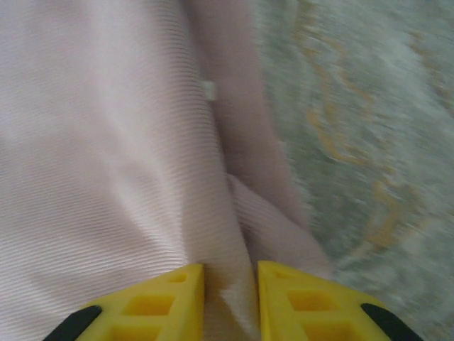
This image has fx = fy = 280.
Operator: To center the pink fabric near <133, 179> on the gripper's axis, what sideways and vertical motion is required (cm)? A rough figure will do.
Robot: left: 4; up: 2
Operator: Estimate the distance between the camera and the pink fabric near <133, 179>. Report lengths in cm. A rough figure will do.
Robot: 12
